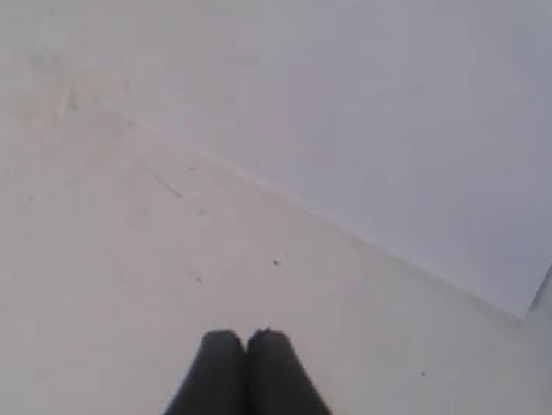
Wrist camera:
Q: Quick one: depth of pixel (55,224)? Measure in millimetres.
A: Looks like 313 millimetres.
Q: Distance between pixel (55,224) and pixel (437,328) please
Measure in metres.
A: It comes to 0.156 metres.
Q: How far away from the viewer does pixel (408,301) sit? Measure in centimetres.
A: Around 27.7 centimetres.
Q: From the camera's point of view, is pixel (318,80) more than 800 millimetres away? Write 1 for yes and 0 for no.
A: 0
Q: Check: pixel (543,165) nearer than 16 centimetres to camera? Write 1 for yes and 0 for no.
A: 0
